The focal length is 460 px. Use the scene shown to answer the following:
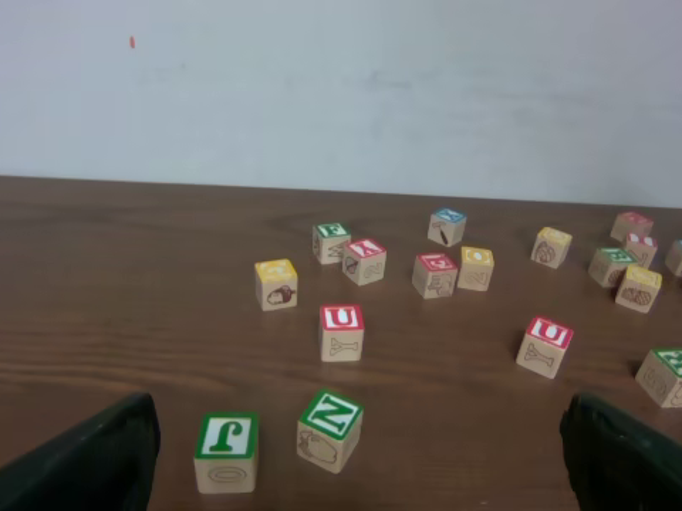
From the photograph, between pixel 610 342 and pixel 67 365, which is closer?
pixel 67 365

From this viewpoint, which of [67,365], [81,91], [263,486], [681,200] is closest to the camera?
[263,486]

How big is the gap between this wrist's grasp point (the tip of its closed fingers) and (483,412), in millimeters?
248

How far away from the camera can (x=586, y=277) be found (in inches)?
18.68

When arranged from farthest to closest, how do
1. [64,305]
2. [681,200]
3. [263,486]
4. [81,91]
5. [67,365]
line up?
[681,200], [81,91], [64,305], [67,365], [263,486]

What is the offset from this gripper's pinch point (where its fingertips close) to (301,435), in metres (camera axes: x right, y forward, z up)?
(-0.025, 0.169, -0.069)

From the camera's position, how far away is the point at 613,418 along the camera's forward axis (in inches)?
3.07

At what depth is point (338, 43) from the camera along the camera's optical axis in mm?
533

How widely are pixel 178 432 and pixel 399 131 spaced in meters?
0.441

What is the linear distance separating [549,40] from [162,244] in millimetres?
501

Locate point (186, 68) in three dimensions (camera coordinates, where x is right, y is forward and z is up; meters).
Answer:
(-0.178, 0.539, 0.217)

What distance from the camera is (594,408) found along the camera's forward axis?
0.083 metres

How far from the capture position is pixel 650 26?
0.539m

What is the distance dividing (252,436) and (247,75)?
1.421 feet

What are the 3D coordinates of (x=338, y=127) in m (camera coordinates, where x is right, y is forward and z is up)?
(-0.002, 0.582, 0.162)

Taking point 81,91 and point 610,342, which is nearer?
point 610,342

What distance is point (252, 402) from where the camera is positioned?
1.014 ft

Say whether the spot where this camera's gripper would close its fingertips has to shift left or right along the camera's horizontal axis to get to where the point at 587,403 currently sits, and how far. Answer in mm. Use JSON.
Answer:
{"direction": "right", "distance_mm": 45}

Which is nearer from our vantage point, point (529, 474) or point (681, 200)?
point (529, 474)

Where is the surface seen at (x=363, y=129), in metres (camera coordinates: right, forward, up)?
(0.028, 0.585, 0.159)

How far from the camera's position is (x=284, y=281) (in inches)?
15.10

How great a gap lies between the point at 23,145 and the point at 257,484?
53.6cm

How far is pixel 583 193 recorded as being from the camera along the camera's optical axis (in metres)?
0.646

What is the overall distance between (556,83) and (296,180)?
35.3cm

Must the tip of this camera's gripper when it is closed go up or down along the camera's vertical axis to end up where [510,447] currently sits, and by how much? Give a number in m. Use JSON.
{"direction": "down", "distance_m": 0.088}

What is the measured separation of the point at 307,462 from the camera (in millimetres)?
273

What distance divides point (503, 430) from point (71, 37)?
1.912 feet
